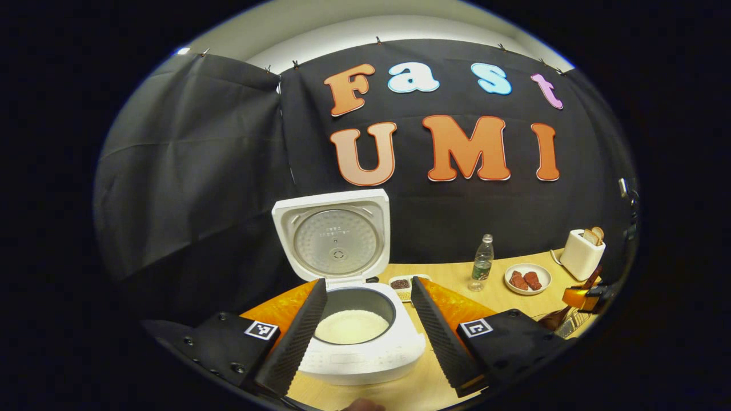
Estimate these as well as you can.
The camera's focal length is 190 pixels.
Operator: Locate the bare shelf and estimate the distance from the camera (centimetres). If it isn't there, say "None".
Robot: None
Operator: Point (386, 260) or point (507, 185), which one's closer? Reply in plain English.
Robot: That would be point (386, 260).
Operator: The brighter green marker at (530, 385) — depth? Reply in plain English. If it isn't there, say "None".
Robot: None
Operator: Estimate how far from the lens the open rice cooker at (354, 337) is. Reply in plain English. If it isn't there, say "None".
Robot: Estimated at 34.7cm.
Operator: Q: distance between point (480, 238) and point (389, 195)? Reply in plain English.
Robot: roughly 48.4cm
